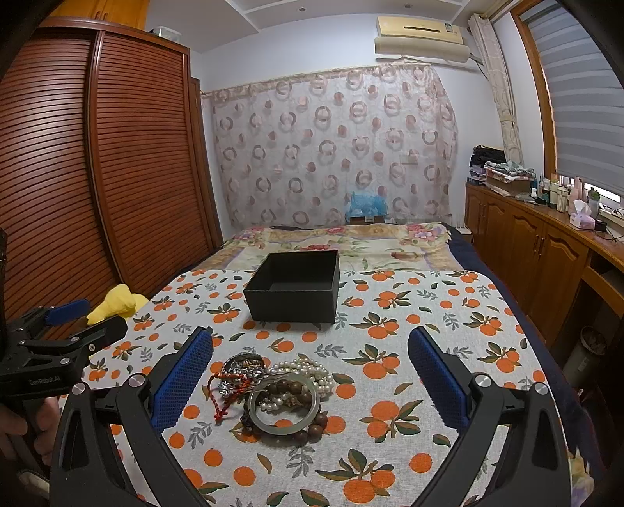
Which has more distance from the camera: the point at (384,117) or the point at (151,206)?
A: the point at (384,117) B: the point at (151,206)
A
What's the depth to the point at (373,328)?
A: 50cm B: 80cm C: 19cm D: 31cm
D
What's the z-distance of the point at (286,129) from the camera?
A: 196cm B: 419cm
A
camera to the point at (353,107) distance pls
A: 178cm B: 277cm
A
